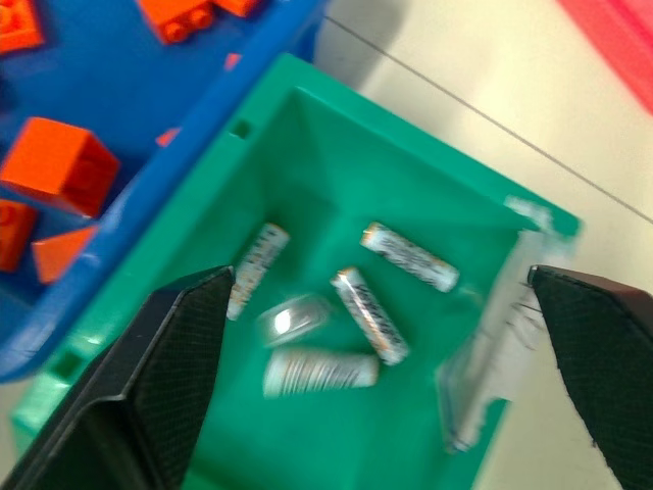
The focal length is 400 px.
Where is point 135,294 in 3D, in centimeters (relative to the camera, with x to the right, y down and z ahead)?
(-5.6, 1.5, 12.0)

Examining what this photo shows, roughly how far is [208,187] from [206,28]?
5.51 inches

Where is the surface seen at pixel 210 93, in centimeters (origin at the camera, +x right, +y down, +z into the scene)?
(-4.3, -5.9, 15.5)

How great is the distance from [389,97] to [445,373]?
0.532 feet

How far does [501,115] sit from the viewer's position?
24.8 centimetres

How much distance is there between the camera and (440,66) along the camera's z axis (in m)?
0.248

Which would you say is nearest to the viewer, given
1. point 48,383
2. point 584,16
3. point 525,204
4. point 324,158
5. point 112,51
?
point 48,383

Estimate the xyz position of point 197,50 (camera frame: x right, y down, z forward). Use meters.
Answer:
(-0.069, -0.107, 0.219)

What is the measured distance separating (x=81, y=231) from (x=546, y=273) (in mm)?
178

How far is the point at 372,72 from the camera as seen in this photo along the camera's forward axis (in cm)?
23.9

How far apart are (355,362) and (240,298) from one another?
0.061 metres

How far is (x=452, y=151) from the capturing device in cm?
15.0

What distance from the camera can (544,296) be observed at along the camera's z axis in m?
0.095

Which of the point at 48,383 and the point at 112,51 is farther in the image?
the point at 112,51

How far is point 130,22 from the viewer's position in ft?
0.717

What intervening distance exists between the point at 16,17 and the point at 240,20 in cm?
11.3

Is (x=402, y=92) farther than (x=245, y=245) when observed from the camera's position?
Yes

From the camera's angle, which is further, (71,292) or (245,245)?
(245,245)

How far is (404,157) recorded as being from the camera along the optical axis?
15.0 centimetres

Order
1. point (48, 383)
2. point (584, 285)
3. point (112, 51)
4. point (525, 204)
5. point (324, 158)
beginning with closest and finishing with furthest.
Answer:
1. point (584, 285)
2. point (48, 383)
3. point (525, 204)
4. point (324, 158)
5. point (112, 51)

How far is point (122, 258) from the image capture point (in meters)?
0.136

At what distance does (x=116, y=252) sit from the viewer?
0.135m

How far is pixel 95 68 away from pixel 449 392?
230 millimetres
